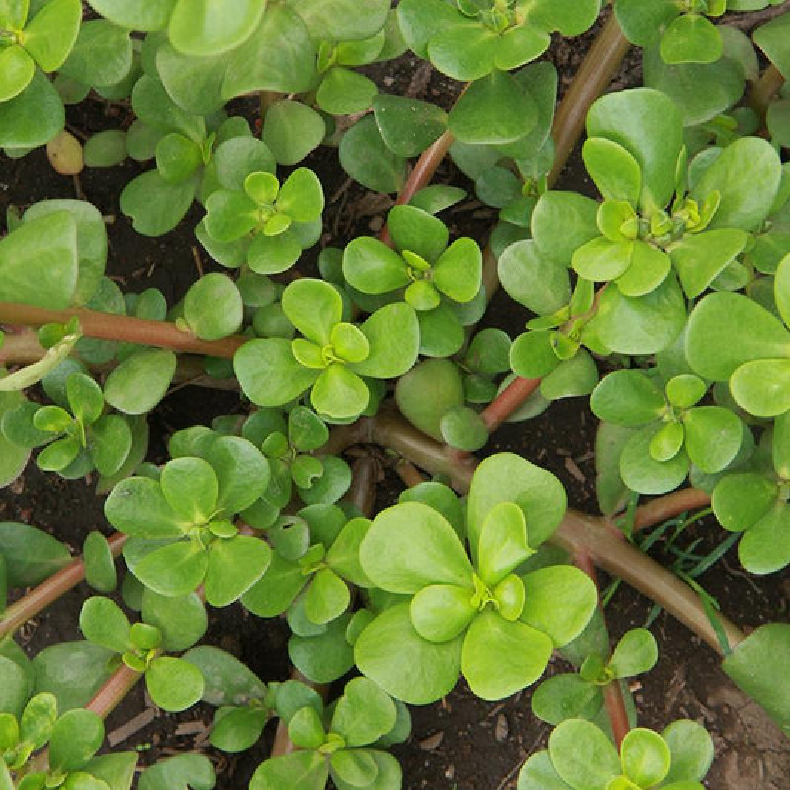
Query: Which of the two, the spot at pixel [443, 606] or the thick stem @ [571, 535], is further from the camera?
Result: the thick stem @ [571, 535]
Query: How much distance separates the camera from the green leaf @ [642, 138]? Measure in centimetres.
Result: 27.4 centimetres
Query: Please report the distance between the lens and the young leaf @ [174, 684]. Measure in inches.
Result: 11.9 inches
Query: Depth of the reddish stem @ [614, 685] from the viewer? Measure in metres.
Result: 0.318 metres
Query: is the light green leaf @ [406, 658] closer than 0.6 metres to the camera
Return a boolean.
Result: true
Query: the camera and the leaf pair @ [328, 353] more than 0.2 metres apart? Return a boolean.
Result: true
